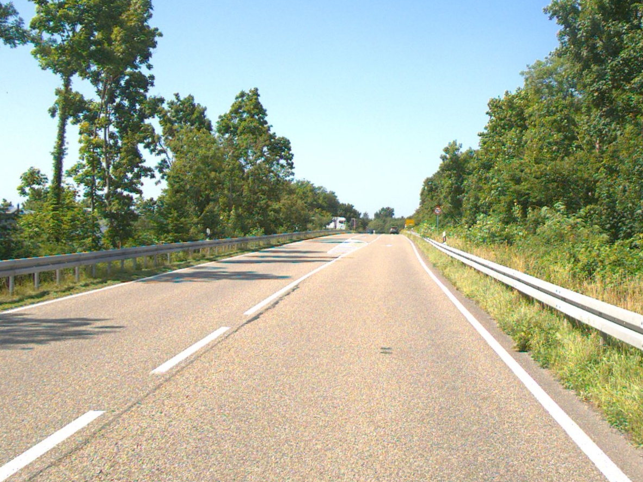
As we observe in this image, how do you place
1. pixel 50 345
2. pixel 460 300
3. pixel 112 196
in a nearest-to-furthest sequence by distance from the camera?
pixel 50 345, pixel 460 300, pixel 112 196

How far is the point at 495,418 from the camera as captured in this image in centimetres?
715

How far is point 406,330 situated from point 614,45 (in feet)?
82.1

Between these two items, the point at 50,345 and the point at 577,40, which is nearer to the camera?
the point at 50,345

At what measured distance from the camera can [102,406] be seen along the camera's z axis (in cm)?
767

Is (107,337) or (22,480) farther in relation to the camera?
(107,337)

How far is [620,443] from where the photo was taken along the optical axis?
6.14 m

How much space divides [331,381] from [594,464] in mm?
3534

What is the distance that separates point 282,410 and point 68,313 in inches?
357

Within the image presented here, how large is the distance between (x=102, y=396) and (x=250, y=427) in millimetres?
1806

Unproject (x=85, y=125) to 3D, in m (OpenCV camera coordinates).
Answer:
(-10.69, -5.01, 41.17)

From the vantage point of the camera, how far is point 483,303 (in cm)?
1644

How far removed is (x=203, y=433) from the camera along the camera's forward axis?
671 cm

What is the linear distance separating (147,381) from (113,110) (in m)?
43.6

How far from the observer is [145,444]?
21.1 feet

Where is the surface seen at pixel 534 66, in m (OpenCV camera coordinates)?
(14.37, -11.28, 58.19)

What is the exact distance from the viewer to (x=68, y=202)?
135 ft

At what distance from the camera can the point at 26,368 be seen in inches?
386

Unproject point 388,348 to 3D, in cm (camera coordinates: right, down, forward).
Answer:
(86, 131, 1120)

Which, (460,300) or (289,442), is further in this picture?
(460,300)

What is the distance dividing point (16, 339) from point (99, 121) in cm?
3017

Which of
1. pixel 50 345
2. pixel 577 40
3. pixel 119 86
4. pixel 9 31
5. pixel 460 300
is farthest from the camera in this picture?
pixel 119 86

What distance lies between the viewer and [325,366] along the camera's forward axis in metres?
9.75
